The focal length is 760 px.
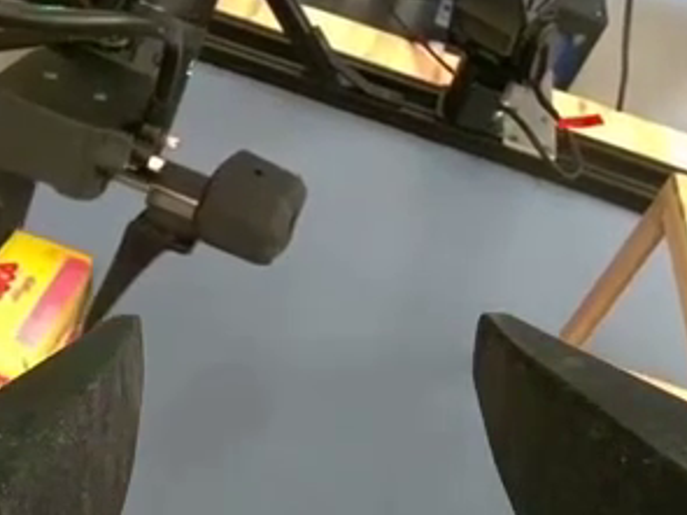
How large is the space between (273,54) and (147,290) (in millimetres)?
329

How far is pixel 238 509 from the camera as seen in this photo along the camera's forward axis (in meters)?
0.415

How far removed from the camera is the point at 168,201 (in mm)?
319

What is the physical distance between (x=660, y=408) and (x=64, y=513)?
6.0 centimetres

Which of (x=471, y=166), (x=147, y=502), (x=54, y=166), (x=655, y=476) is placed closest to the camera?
(x=655, y=476)

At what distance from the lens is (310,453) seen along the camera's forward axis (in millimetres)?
453

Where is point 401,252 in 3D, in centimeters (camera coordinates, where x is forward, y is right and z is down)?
(60.2, 4.3, -0.4)

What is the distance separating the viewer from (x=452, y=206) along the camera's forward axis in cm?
66.3

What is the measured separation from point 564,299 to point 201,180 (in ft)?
1.242

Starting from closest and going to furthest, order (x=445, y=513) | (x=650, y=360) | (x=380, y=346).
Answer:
(x=445, y=513), (x=380, y=346), (x=650, y=360)

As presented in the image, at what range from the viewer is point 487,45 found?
652mm

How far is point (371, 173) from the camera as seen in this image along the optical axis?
66.5 cm

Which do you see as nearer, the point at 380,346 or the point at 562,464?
the point at 562,464

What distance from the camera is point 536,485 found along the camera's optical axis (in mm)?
93

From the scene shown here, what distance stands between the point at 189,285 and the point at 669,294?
40.0 cm

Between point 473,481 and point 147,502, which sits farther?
point 473,481

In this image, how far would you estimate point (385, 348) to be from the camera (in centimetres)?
52.8

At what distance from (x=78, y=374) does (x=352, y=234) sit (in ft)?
1.711

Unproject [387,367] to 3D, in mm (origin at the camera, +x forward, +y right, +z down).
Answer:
(516, 28, 72)

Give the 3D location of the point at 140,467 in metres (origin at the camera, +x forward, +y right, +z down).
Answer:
(0.412, -0.112, 0.115)

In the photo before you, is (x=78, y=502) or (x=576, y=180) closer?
(x=78, y=502)

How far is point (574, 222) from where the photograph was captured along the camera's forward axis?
2.283 ft

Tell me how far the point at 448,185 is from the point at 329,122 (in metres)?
0.124
